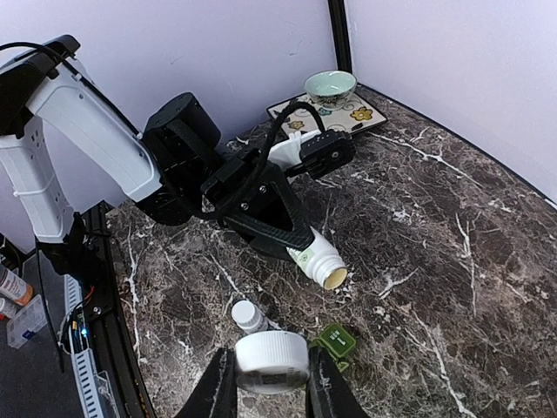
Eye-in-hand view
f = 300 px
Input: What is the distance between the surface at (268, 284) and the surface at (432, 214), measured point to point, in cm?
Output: Best guess: 27.7 centimeters.
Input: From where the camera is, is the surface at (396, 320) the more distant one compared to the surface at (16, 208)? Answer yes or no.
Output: No
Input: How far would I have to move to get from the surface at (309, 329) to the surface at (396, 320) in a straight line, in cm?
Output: Looks like 11.3 centimeters.
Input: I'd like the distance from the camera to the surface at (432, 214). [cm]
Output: About 42.2 centimeters.
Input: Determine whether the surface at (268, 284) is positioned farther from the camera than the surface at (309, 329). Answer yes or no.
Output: Yes
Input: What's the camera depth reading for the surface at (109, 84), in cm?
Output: Roughly 50.3 centimeters.
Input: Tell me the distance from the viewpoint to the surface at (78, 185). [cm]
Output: Estimated at 59.7 centimeters.
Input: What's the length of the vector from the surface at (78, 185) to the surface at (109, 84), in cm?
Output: Approximately 24.9 centimeters.
